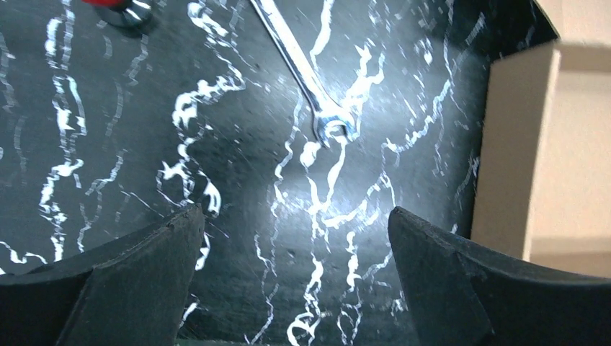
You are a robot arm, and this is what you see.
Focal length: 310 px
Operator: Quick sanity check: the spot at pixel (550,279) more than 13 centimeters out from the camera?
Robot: No
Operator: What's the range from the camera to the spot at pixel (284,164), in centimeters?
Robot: Depth: 26.5 centimeters.
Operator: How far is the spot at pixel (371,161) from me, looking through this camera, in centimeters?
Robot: The depth is 27.5 centimeters.
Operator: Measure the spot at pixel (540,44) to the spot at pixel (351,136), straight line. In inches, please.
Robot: It's about 7.5 inches.
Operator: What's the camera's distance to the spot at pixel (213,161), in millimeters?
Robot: 258 millimeters from the camera.
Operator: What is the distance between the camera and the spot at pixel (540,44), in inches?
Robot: That's 10.8 inches.
